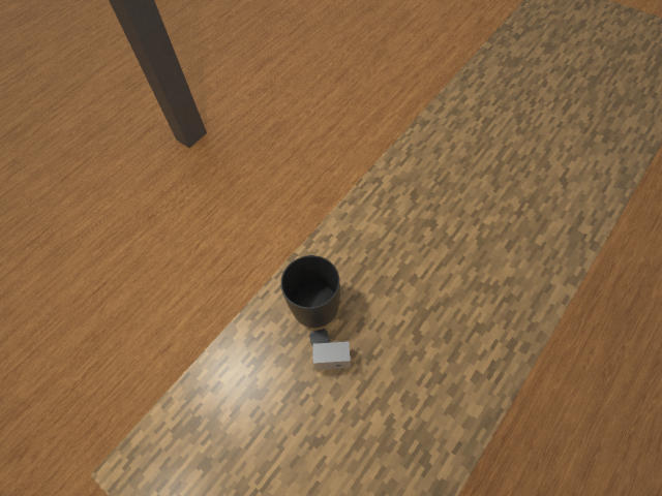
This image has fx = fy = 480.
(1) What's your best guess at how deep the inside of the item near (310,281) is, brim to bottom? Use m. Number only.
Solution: 0.116
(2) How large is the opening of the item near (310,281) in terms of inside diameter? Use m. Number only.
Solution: 0.112
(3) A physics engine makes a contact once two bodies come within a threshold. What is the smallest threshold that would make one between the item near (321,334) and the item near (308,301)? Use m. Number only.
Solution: 0.007
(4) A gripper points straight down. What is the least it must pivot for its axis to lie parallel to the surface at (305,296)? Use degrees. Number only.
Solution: 90
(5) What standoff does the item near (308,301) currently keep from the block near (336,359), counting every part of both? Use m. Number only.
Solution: 0.047
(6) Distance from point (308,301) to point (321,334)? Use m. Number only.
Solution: 0.083
